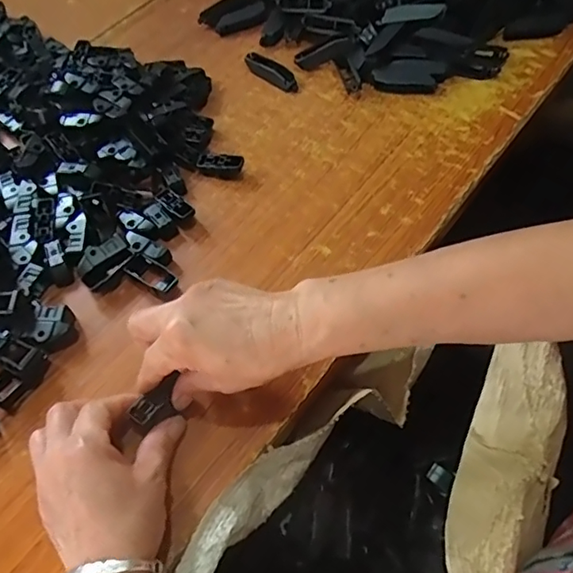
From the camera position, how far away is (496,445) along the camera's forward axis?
15.55 inches

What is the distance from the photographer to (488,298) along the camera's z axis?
0.314 meters

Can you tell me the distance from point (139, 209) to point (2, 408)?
210mm

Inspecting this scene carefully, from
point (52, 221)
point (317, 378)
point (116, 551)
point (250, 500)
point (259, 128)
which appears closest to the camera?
point (116, 551)

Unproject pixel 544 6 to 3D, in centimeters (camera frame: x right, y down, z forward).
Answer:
(29.8, -32.2, 61.1)

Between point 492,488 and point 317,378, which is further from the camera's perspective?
point 317,378

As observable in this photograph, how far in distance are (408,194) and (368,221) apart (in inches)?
1.93

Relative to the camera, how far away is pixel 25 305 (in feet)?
1.471

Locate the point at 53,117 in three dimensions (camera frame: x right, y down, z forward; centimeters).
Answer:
(-24.5, -17.8, 55.7)

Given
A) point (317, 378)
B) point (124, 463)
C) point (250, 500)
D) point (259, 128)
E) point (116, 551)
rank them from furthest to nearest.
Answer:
point (259, 128) > point (317, 378) > point (250, 500) > point (124, 463) > point (116, 551)

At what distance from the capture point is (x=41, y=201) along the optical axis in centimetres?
51.5

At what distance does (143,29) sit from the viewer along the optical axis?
2.197 ft

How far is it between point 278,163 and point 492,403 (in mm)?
307

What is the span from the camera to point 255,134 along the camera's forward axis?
572mm

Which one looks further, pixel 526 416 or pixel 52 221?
pixel 52 221

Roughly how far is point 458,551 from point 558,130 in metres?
0.620

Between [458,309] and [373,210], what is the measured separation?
0.209m

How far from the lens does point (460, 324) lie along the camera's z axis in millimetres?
328

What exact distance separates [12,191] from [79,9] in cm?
33.3

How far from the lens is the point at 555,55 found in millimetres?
603

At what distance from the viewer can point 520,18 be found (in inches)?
24.66

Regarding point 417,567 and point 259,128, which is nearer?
point 417,567

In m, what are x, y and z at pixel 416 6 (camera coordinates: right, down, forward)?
(0.144, -0.311, 0.589)
